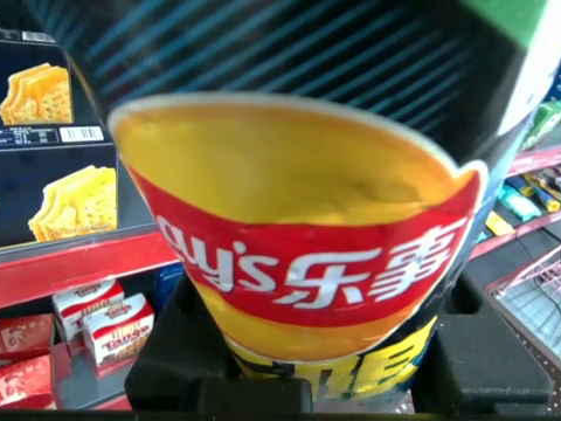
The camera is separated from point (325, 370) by 0.071 metres.
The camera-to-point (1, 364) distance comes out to 0.542 metres.
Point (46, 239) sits 0.348 metres from the camera.
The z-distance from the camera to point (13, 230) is 0.327 metres.
